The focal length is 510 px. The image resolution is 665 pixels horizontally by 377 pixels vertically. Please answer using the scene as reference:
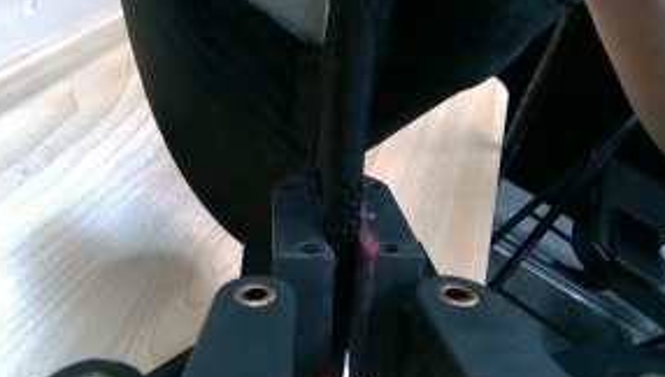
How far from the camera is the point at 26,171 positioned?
23.0cm

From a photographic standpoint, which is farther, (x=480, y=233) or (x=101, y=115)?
(x=480, y=233)

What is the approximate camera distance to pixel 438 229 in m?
0.330

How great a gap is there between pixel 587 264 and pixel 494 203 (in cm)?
52.7

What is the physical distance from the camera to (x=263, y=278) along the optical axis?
7.5 centimetres

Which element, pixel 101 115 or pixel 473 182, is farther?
pixel 473 182

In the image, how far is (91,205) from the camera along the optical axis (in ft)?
0.769

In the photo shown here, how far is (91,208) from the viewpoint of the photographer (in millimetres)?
233

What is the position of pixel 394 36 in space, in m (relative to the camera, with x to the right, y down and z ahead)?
(0.010, -0.025, 0.086)

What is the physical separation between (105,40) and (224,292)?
303mm

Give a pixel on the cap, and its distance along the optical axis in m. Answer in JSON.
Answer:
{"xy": [433, 12], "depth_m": 0.081}

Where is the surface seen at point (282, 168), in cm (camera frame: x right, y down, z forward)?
(-1.4, -0.6, 14.0)

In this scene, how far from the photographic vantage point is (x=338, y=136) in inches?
3.21

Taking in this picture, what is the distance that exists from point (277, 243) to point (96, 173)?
201 millimetres

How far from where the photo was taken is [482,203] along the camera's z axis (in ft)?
1.205

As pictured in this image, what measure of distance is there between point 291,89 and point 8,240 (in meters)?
0.163

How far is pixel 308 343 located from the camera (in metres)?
0.082
